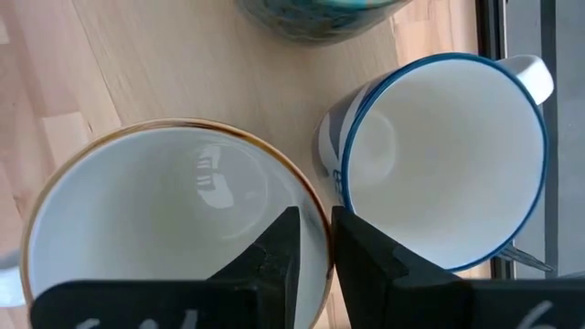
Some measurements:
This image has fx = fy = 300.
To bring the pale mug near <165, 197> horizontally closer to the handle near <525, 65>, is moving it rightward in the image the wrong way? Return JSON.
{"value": "no"}

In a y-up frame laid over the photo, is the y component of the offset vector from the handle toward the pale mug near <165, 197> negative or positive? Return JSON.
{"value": "negative"}

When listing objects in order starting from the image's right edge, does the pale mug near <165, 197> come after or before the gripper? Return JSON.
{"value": "after"}

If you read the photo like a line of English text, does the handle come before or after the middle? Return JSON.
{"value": "after"}

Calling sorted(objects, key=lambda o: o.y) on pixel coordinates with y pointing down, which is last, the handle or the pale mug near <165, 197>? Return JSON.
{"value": "the pale mug"}

